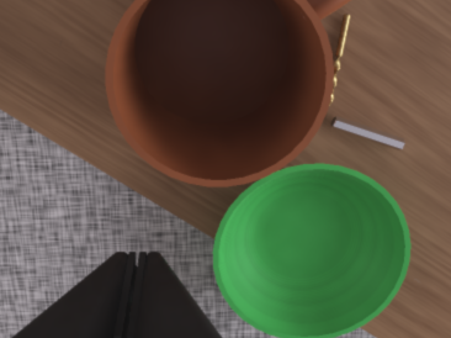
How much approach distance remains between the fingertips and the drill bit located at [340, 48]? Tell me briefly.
17.5 cm forward.
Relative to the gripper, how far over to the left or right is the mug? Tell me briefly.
I'd say 3.3 cm to the right.
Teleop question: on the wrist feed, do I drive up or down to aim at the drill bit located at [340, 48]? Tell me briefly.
Go up to aim at the drill bit located at [340, 48].
